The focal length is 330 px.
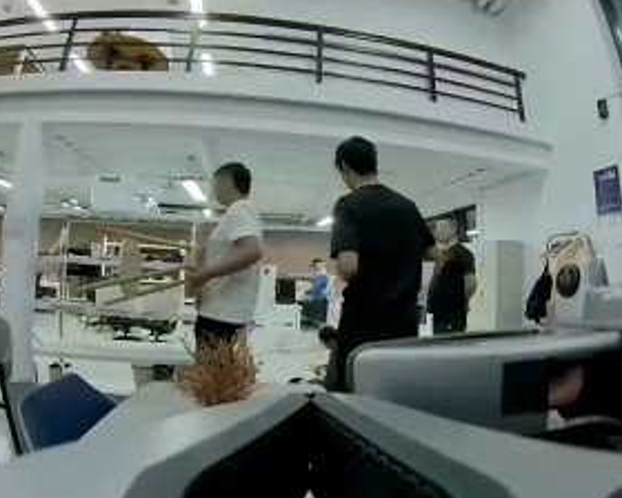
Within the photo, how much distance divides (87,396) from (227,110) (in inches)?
97.60

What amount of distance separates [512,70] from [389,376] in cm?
483.1

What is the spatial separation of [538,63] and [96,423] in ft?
16.596

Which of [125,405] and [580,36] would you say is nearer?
[125,405]

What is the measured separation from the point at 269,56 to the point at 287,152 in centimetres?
112.5

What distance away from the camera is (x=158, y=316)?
2.591 meters

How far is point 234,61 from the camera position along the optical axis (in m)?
2.980

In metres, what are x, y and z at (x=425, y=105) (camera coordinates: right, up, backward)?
(1.117, 1.390, -3.015)

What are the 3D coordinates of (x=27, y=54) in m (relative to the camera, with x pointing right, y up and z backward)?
(-3.051, 2.068, -2.632)

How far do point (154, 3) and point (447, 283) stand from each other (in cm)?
558.3

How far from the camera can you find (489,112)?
3430mm

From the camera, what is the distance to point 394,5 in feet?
11.277

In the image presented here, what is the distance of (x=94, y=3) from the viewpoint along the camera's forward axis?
3.895m

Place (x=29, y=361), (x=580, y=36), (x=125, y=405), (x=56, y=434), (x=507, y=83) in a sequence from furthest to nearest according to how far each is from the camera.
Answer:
(x=507, y=83) → (x=580, y=36) → (x=29, y=361) → (x=125, y=405) → (x=56, y=434)

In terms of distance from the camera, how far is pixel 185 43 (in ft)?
9.649

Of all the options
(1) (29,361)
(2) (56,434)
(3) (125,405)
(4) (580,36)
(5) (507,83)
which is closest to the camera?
(2) (56,434)

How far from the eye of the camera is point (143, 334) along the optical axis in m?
4.956

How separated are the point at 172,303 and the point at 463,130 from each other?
10.600ft

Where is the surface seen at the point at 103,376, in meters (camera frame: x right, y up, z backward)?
(-2.171, -1.362, -3.095)

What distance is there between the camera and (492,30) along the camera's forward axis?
3.689m

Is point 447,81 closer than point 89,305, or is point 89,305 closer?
point 89,305

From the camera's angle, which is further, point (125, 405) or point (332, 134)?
point (332, 134)

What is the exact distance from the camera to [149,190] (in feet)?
9.358
